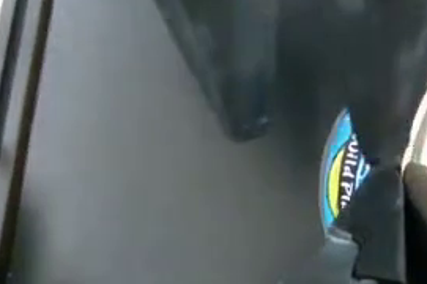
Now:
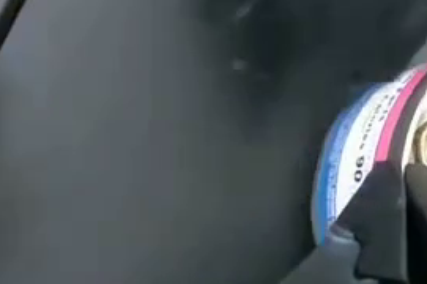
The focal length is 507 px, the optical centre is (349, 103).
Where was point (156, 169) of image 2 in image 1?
[179, 229]
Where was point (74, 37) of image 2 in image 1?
[82, 137]
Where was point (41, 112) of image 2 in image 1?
[74, 209]
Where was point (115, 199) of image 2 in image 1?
[153, 264]
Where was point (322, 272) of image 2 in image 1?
on the gripper
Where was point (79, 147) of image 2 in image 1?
[112, 229]
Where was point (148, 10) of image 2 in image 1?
[135, 94]
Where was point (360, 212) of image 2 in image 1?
on the gripper
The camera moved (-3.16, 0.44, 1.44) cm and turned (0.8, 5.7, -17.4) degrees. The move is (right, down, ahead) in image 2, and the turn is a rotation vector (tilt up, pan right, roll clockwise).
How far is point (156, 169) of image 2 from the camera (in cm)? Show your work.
In image 1: (179, 229)
Lens distortion: small
Without the rotation = (179, 229) rotated by (-0.8, -5.7, 17.4) degrees = (88, 175)
Parallax in x = 88 - 156 = -68 px
Pixels from centre = 88 - 349 = -261 px
Depth = (focal length × move right - pixels from centre × move ahead) / parallax = (507 × (-3.16) - (-261) × 1.44) / (-68) = (-1602.12 - (-375.84)) / (-68) = -1226.28 / (-68) = 18.0 cm
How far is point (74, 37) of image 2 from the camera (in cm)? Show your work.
In image 1: (82, 137)
Lens distortion: small
Without the rotation = (82, 137) rotated by (-0.8, -5.7, 17.4) degrees = (16, 52)
Parallax in x = 16 - 74 = -58 px
Pixels from centre = 16 - 349 = -333 px
Depth = (focal length × move right - pixels from centre × move ahead) / parallax = (507 × (-3.16) - (-333) × 1.44) / (-58) = (-1602.12 - (-479.52)) / (-58) = -1122.6 / (-58) = 19.4 cm
